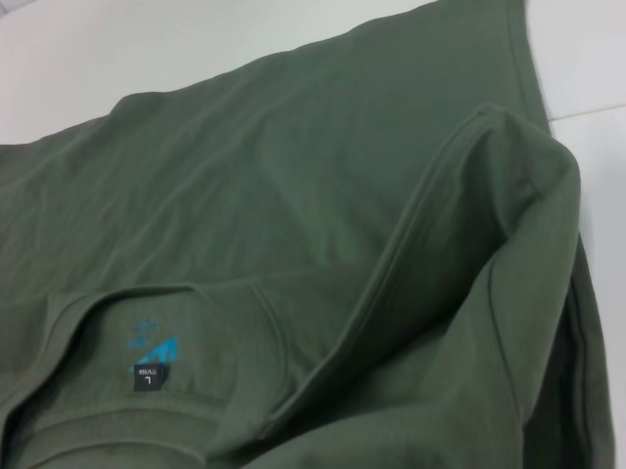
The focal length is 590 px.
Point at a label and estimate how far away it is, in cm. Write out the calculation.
Location: (148, 375)
Opposite edges: (149, 363), (149, 390)
Size in the image = 390 - 363 = 27 px
Real size ≈ 1.5 cm
Depth = focal length · real size / size in the image = 590 · 1.5 / 27 = 32.8 cm
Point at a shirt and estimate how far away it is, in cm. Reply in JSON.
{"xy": [294, 195], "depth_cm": 37.6}
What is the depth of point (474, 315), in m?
0.27
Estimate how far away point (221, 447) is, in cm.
26.9
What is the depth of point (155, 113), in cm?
54.8
